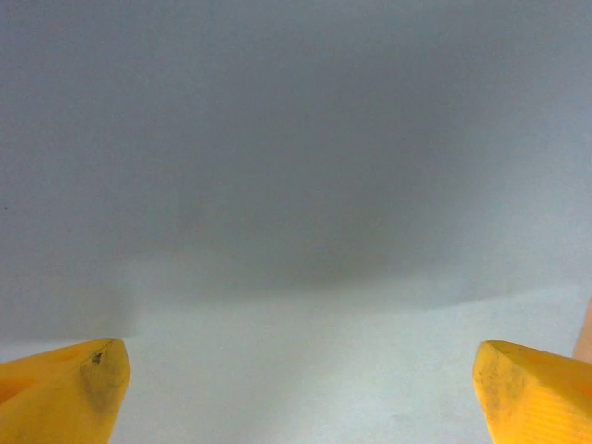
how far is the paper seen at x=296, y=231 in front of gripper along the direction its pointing 15 millimetres
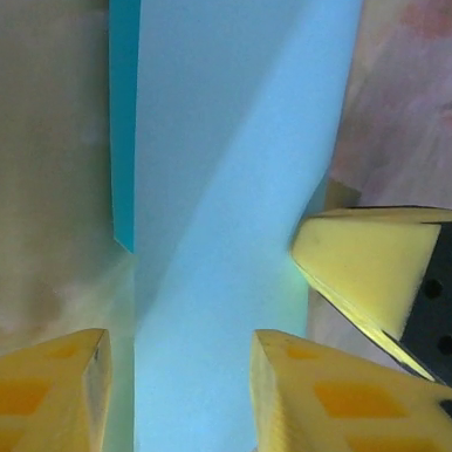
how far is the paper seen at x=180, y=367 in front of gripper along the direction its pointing 19 millimetres
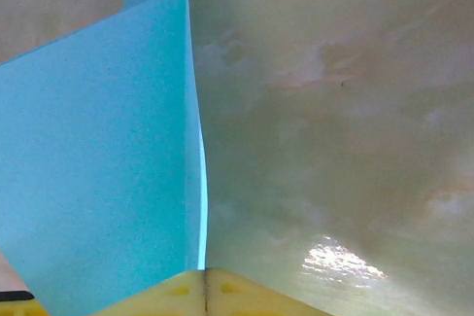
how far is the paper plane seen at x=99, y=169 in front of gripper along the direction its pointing 22 millimetres
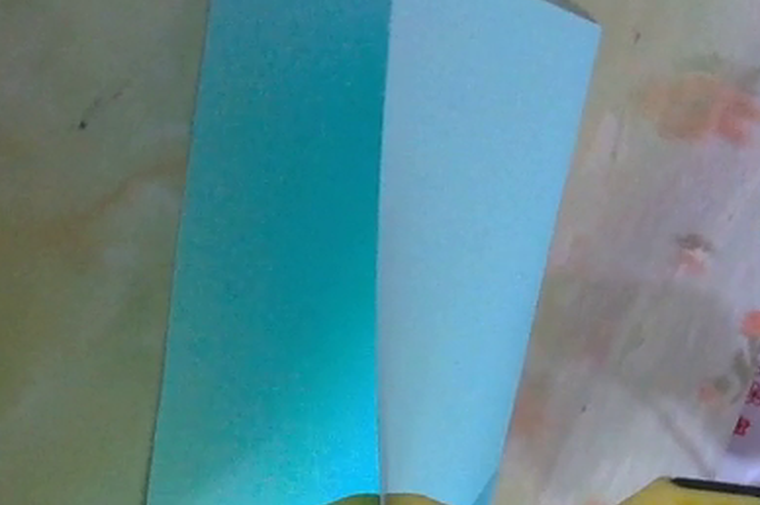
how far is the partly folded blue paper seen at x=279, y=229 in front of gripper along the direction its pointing 16 millimetres
